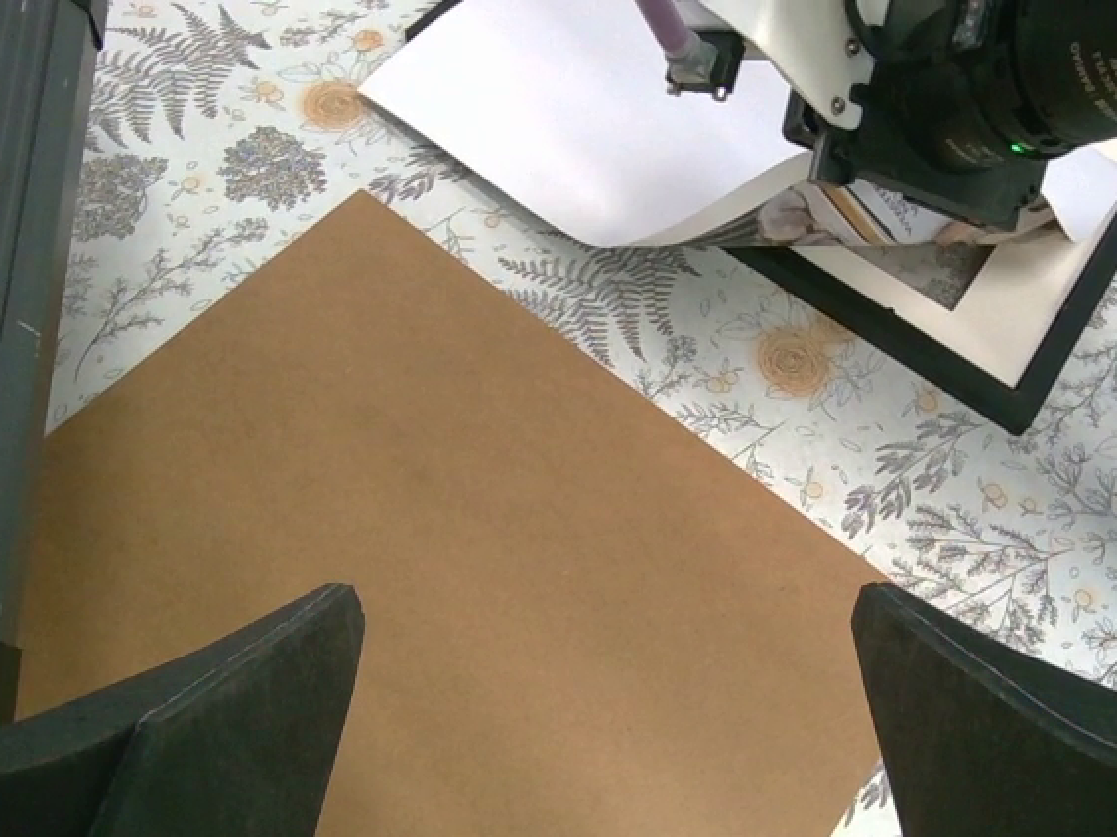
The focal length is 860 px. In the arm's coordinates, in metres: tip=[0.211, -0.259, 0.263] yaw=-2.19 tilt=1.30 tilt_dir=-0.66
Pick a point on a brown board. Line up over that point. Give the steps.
Brown board: at (606, 762)
Where the gripper would land: (552, 759)
Offset right in the image ≈ 0.024 m
Offset up in the image ≈ -0.001 m
Image right, in the arm's axes = (cos(yaw), sin(yaw)) = (cos(-2.19), sin(-2.19)) = (-0.580, -0.814)
Image up, in the arm's axes = (-sin(yaw), cos(yaw)) = (0.814, -0.580)
Move = offset right * image right + offset up * image up = 0.024 * (-0.580, -0.814) + (-0.001) * (0.814, -0.580) = (-0.015, -0.019) m
New position = tip + move = (0.211, -0.259) + (-0.015, -0.019) = (0.196, -0.278) m
Distance to move = sqrt((-0.015)^2 + (-0.019)^2) = 0.024 m
Lined up before moving (within 0.02 m)? 0.024 >= 0.02, so no
